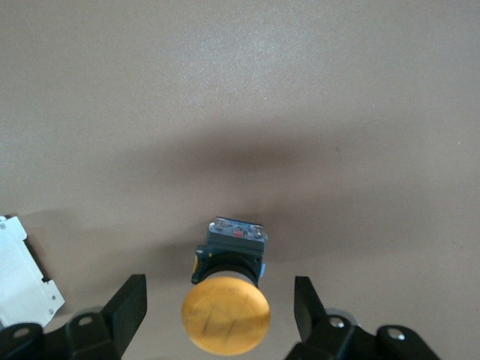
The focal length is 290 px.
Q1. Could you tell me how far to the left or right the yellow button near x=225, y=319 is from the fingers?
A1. right: 0.3 cm

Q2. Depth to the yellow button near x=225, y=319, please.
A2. 12.1 cm

